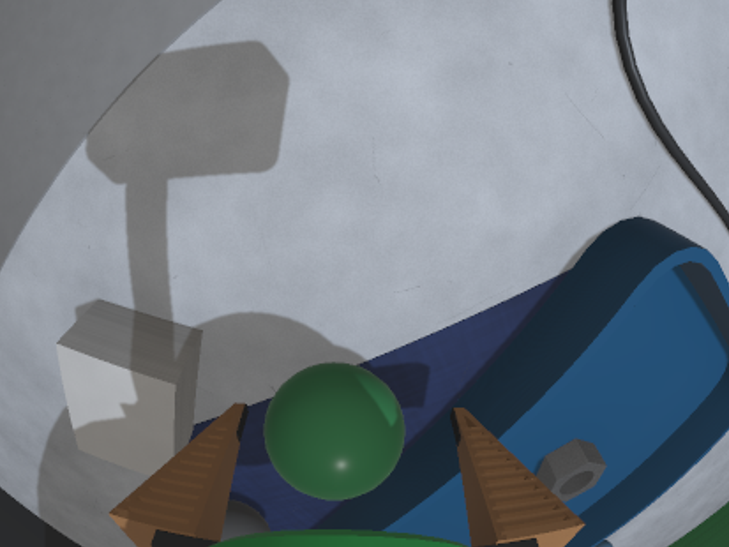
Prompt: What's the range from the camera to the block at pixel (129, 385)?
Response: 12.2 cm

Prompt: How far is the point at (412, 392) located from the tray at pixel (611, 404)?
Response: 13.1 cm

Prompt: At what distance from the camera does the ball at pixel (334, 431) appear?
Response: 12.1 cm

Prompt: How far back from the lens is the tray at pixel (611, 404)?
Response: 19.3 cm

